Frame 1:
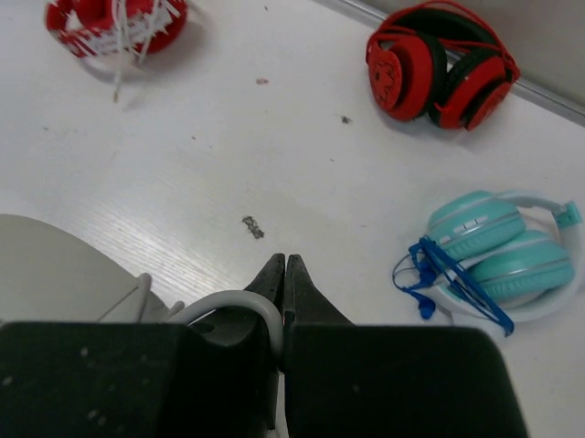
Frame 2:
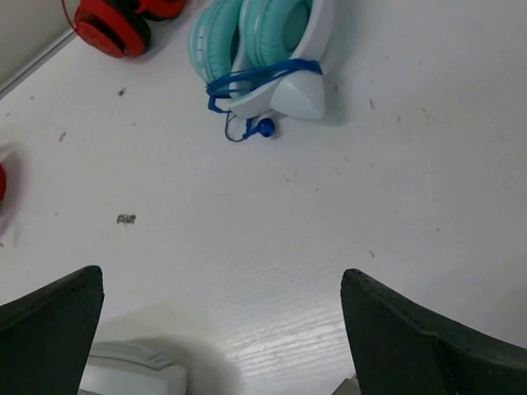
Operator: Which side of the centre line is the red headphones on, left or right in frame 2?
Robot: left
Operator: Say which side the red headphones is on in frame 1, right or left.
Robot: left
